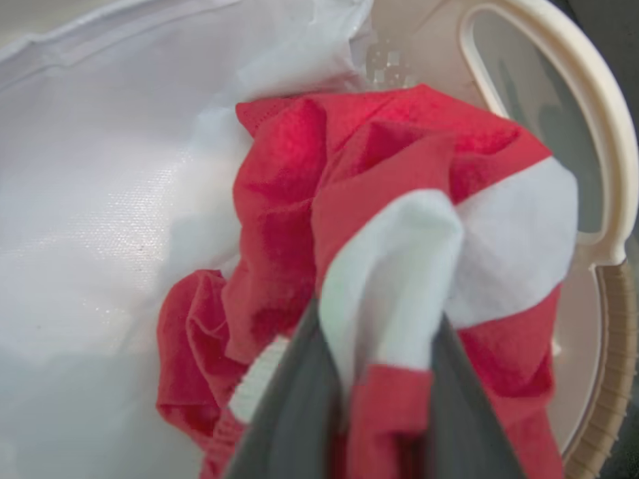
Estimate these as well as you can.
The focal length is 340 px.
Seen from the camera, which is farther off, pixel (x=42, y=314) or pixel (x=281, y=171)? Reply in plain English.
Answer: Given pixel (x=42, y=314) and pixel (x=281, y=171), the farther one from the lens is pixel (x=42, y=314).
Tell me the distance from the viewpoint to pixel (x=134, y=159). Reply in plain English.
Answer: The camera sees pixel (x=134, y=159) at a depth of 16.2 centimeters.
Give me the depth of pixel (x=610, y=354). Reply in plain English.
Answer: The estimated depth of pixel (x=610, y=354) from the camera is 11.7 centimeters.
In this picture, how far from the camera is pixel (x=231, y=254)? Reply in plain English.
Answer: The camera depth at pixel (x=231, y=254) is 18.2 centimeters.
